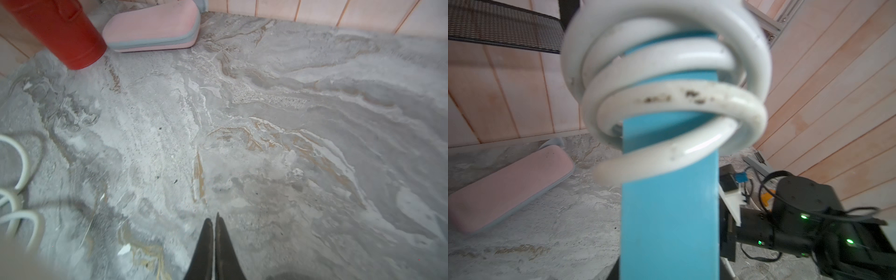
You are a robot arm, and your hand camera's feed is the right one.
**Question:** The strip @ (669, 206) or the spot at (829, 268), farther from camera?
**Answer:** I think the spot at (829, 268).

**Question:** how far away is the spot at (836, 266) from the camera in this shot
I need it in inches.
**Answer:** That's 8.0 inches.

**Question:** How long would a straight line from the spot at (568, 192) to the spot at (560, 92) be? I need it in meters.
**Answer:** Close to 0.205 meters.

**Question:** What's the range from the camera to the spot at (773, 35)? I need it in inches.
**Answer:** I'd say 24.5 inches.

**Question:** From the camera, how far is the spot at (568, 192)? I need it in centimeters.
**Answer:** About 33.1 centimeters from the camera.

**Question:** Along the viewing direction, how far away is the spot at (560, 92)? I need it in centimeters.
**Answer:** About 34.8 centimeters from the camera.

